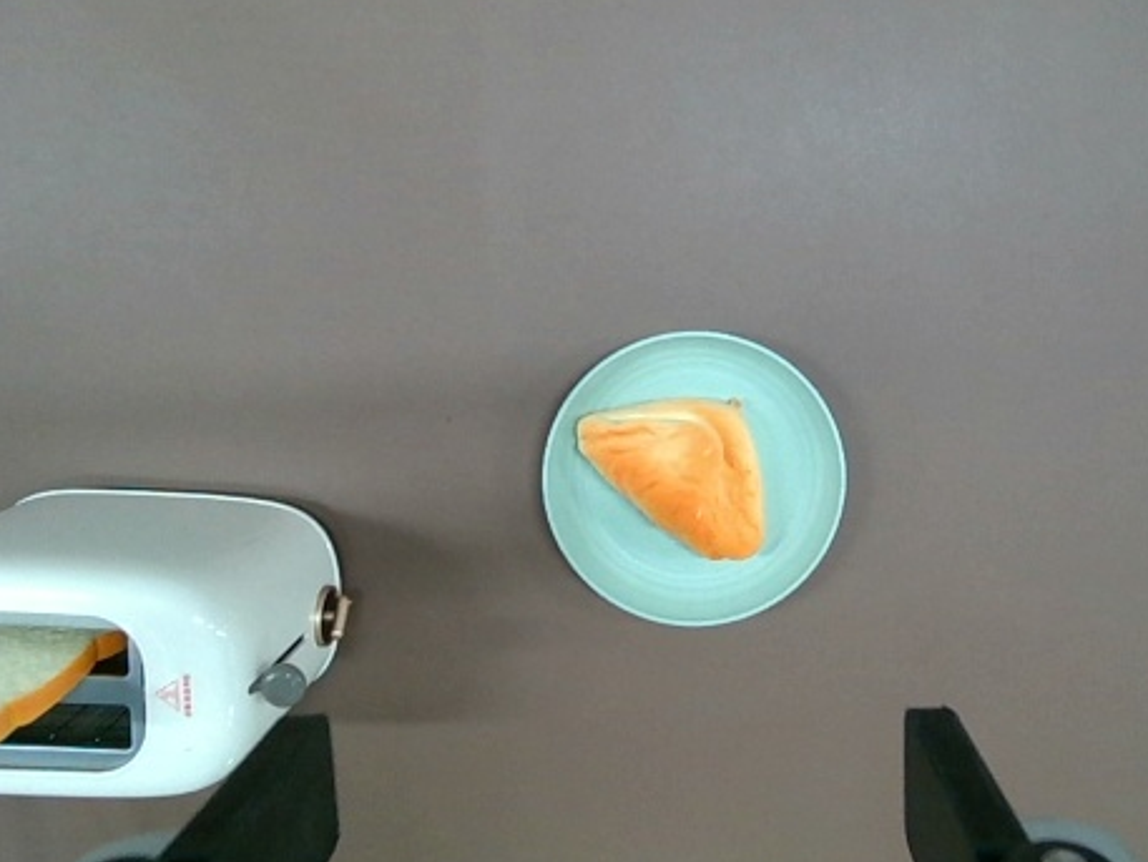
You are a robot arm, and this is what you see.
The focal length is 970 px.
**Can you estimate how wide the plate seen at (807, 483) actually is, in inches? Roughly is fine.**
The true width of the plate seen at (807, 483) is 8 in.

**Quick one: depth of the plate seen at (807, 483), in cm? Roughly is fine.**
The depth of the plate seen at (807, 483) is 65 cm.

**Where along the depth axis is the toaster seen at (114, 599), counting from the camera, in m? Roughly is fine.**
The z-distance from the camera to the toaster seen at (114, 599) is 0.50 m.

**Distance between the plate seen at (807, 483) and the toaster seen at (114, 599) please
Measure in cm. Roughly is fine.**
Taking depth into account, the plate seen at (807, 483) and the toaster seen at (114, 599) are 41 cm apart.

